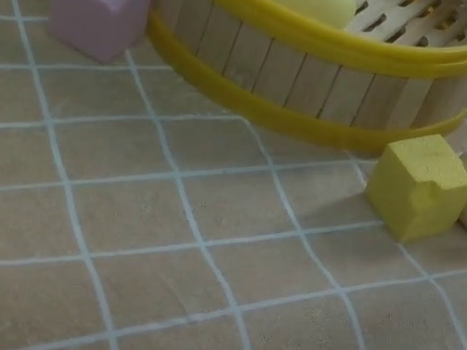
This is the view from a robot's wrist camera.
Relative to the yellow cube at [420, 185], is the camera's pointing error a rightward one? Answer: no
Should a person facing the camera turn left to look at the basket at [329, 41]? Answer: yes
